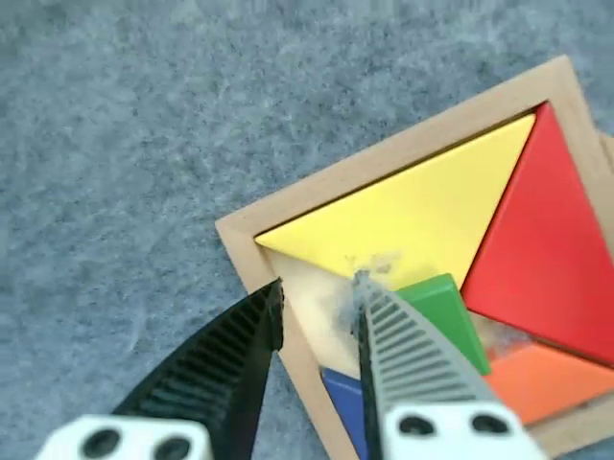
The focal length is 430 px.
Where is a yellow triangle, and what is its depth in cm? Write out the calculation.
Position in the image: (413, 212)
Edge pixels: (393, 175), (437, 273)
Span in pixels = √((437 − 393)² + (273 − 175)²) = 107 px
True span ≈ 3.4 cm
Depth = focal length × true span ÷ span in pixels = 430 × 3.4 ÷ 107 = 13.7 cm
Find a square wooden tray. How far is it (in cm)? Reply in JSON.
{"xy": [384, 158], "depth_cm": 13.6}
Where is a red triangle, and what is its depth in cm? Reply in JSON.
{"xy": [537, 231], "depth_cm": 13.4}
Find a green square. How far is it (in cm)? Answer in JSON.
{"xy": [450, 305], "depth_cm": 12.6}
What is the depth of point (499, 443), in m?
0.071
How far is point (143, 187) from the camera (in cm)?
15.2
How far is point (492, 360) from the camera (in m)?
0.142
